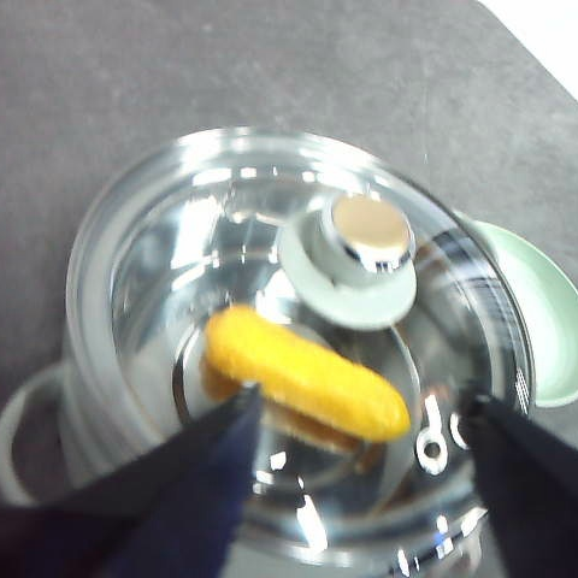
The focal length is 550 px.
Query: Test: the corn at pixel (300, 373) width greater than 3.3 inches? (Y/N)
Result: N
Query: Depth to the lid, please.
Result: around 12.6 inches
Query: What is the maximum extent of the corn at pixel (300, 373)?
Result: around 5.2 inches
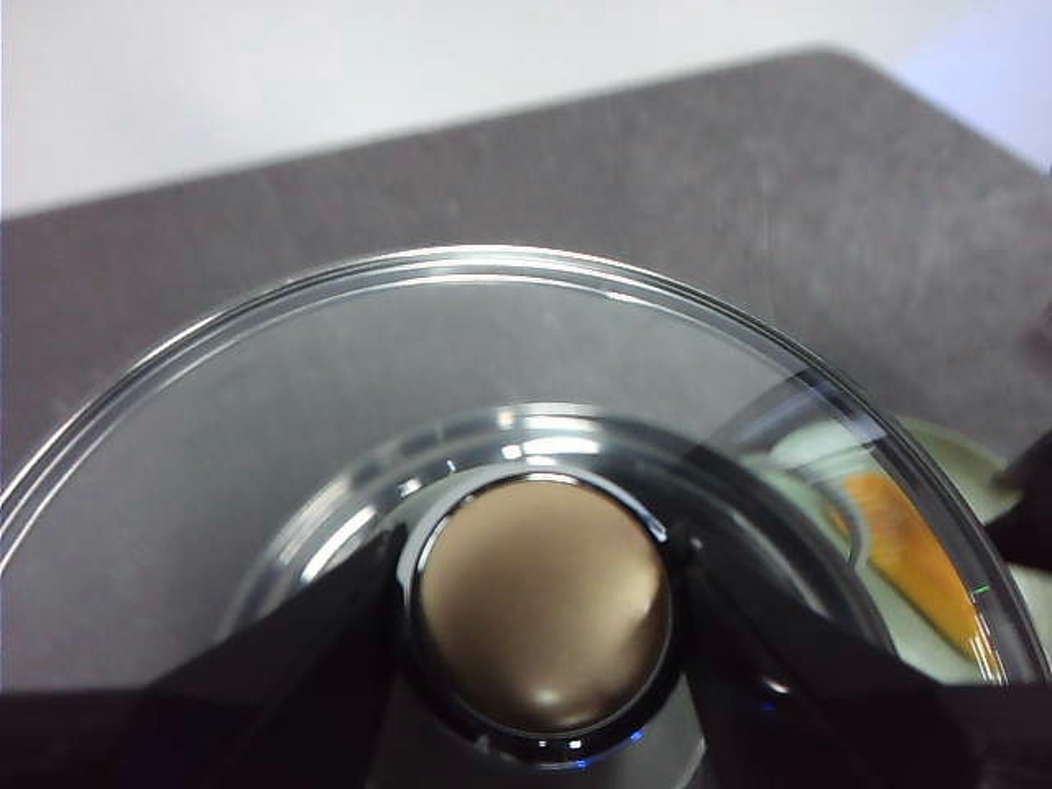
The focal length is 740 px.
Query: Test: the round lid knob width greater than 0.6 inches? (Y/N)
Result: Y
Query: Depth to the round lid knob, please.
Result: around 4.2 inches
